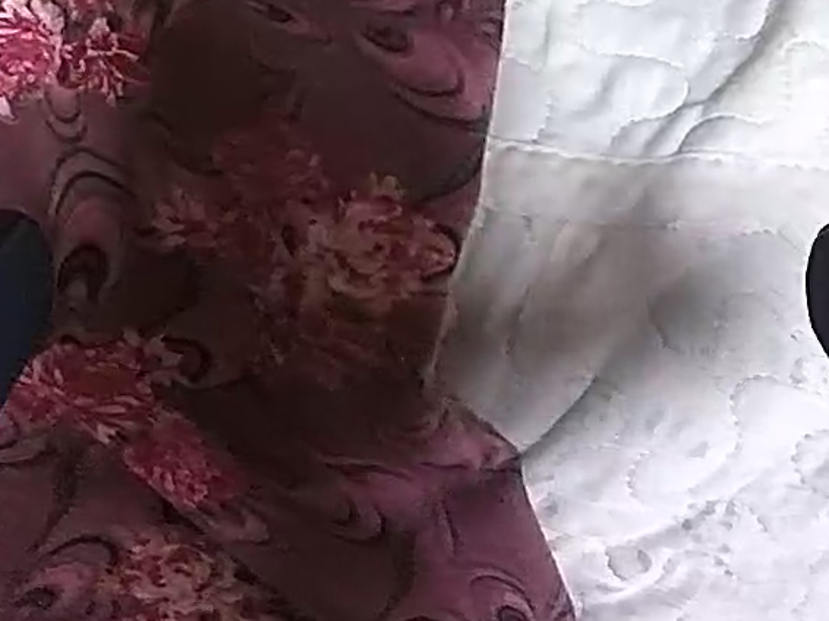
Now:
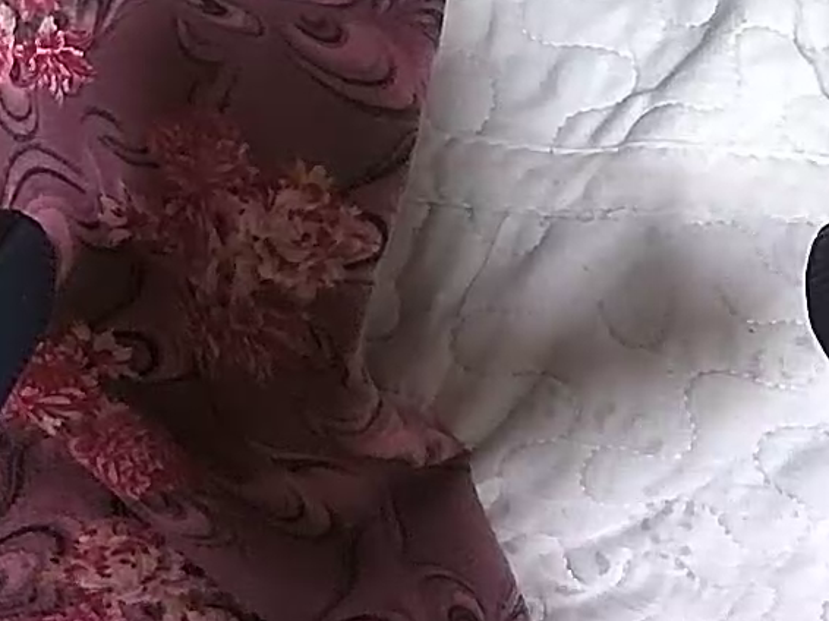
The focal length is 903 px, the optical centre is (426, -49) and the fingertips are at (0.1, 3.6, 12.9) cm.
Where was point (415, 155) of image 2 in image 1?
[483, 166]
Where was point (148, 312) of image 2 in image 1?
[202, 319]
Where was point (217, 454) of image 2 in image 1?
[272, 461]
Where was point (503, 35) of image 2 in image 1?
[558, 44]
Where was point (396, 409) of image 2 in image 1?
[459, 416]
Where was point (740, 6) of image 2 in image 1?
[789, 21]
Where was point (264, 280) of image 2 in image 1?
[335, 292]
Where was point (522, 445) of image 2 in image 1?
[572, 450]
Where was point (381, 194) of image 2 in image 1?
[455, 206]
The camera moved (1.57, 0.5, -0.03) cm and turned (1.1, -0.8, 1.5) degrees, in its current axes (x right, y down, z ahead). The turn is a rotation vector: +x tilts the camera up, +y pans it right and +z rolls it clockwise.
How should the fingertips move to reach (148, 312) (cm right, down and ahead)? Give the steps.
Same point in image 1: (202, 319)
Lens distortion: too large to triangulate
Estimated depth ≈ 16.5 cm
Right of the camera ≈ -5.6 cm
Down from the camera ≈ 7.3 cm
Offset = (right, down, depth) − fingertips = (-5.6, 7.3, 16.5) − (0.1, 3.6, 12.9) = (-5.7, 3.7, 3.6) cm
If I closed now, would that point be between the fingertips? no
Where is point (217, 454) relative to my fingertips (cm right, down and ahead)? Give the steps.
Same point in image 1: (272, 461)
Lens distortion: too large to triangulate
Estimated depth ≈ 15.2 cm
Right of the camera ≈ -4.1 cm
Down from the camera ≈ 9.8 cm
Offset = (right, down, depth) − fingertips = (-4.1, 9.8, 15.2) − (0.1, 3.6, 12.9) = (-4.2, 6.2, 2.3) cm
If I closed now, would that point be between the fingertips? no
